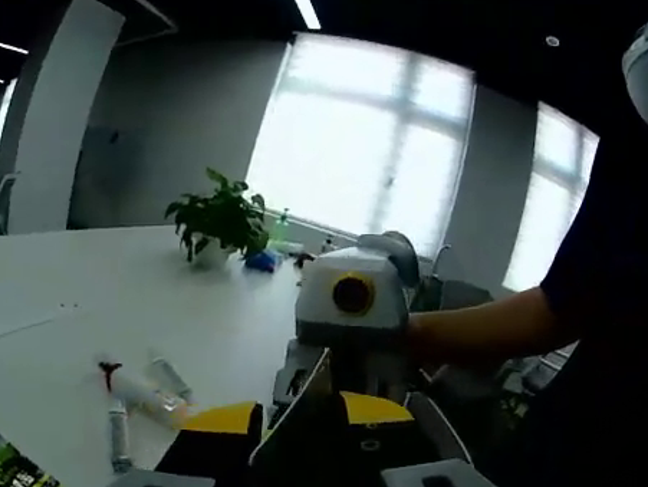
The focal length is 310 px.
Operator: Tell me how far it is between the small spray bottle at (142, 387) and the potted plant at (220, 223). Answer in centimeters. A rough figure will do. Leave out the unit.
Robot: 74
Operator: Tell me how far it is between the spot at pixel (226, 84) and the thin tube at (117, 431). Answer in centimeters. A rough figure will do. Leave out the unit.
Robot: 304
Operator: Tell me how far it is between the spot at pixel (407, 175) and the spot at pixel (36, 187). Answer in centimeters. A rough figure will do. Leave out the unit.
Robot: 339
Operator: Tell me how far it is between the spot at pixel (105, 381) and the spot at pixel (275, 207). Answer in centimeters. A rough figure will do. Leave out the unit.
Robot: 237
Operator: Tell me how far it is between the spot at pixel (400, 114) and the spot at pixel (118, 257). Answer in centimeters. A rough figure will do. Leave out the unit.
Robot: 236
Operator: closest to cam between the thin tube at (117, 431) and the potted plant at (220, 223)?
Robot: thin tube
